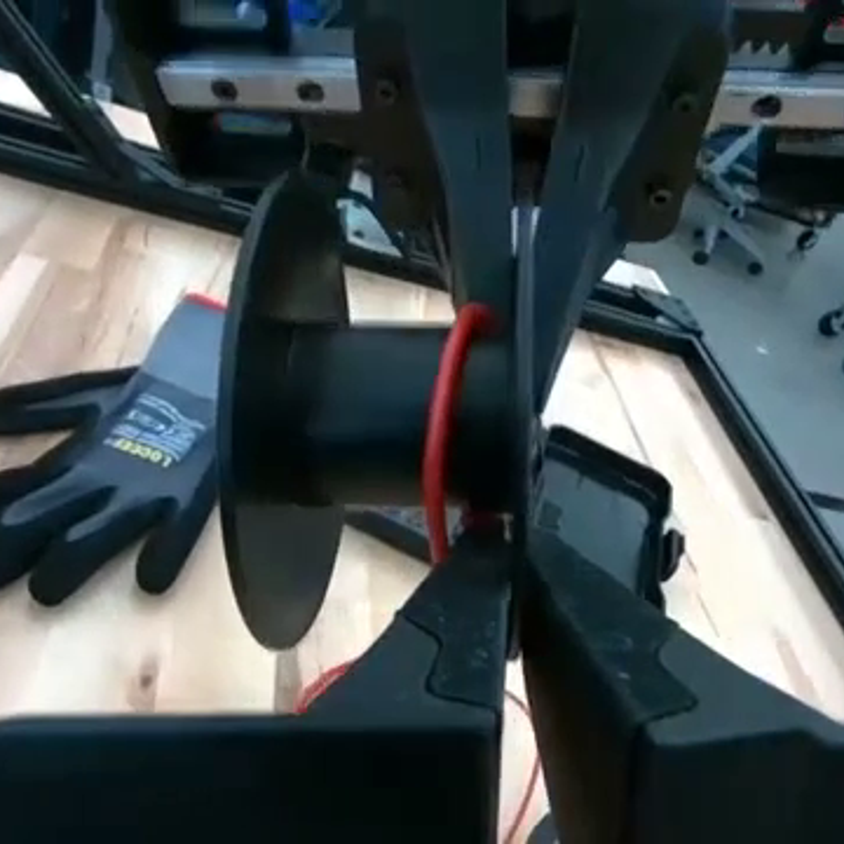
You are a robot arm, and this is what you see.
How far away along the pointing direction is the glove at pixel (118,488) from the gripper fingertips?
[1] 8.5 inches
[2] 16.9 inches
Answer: [1] 8.5 inches
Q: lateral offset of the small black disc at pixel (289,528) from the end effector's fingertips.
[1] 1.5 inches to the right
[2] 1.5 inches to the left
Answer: [2] 1.5 inches to the left
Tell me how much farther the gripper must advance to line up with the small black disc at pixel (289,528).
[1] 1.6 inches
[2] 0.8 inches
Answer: [2] 0.8 inches
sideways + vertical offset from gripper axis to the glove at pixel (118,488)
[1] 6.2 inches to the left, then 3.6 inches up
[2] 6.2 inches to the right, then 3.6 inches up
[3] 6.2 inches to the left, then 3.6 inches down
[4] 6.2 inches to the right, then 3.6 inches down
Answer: [3] 6.2 inches to the left, then 3.6 inches down
